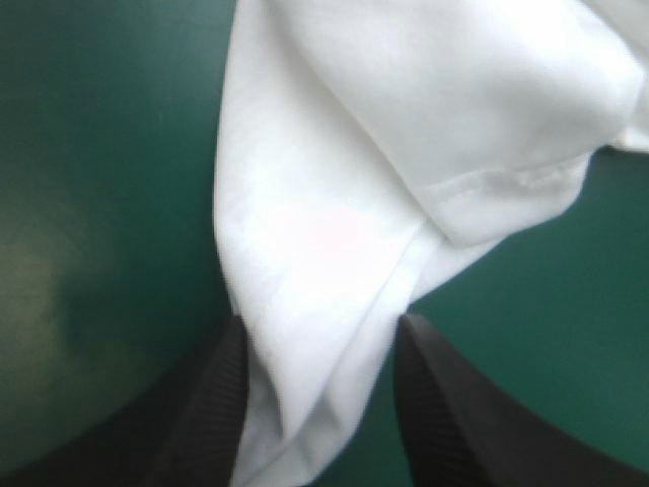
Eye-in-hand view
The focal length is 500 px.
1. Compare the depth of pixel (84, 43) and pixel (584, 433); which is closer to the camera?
Looking at pixel (84, 43) and pixel (584, 433), what sits nearer the lens is pixel (84, 43).
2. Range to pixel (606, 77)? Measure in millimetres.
Pixel (606, 77) has a depth from the camera of 122 millimeters.
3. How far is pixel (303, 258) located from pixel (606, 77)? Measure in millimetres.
The estimated distance from pixel (606, 77) to pixel (303, 258) is 85 millimeters.
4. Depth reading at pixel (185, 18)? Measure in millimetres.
From the lens, pixel (185, 18) is about 117 millimeters away.
